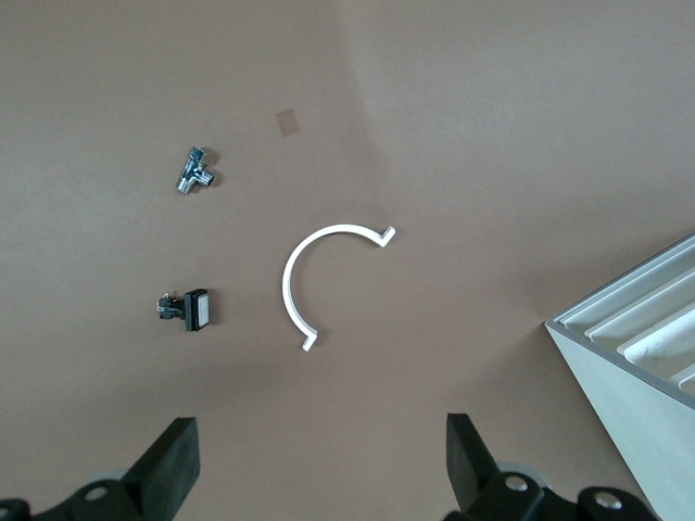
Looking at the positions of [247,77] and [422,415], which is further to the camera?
[422,415]

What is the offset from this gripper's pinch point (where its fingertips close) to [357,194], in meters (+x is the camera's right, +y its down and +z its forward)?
(0.019, -0.154, 0.386)

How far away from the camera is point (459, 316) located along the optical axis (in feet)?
1.899

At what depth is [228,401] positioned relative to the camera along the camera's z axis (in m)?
0.584

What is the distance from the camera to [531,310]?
58.1cm

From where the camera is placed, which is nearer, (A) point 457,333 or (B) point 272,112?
(B) point 272,112

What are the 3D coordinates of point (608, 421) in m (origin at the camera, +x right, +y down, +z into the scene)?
(0.348, 0.212, 0.564)

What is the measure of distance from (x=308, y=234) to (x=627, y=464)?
1.884 feet

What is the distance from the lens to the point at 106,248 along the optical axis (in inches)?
21.59

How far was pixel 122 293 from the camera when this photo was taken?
558 millimetres

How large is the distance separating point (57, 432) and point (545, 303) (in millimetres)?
703

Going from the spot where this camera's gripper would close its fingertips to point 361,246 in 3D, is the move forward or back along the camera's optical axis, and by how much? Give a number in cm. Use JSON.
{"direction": "forward", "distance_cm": 39.6}

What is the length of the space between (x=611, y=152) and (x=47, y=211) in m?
0.743

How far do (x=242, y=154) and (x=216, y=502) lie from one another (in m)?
0.493

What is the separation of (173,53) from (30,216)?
278mm

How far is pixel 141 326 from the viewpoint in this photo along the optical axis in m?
0.565

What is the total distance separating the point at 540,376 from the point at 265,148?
49.1 cm

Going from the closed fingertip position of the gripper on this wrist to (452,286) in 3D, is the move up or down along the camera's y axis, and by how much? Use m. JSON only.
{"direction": "up", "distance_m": 0.034}

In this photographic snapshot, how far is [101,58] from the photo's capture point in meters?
0.514

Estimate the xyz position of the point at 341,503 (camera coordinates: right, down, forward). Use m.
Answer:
(-0.014, 0.348, 0.612)

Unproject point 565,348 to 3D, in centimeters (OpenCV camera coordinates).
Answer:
(28.7, 11.2, 56.0)

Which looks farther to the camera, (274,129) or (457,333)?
(457,333)

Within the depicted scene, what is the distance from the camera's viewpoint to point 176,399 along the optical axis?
0.581 meters

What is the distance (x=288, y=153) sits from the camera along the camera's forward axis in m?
0.539

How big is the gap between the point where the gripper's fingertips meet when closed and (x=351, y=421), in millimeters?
459
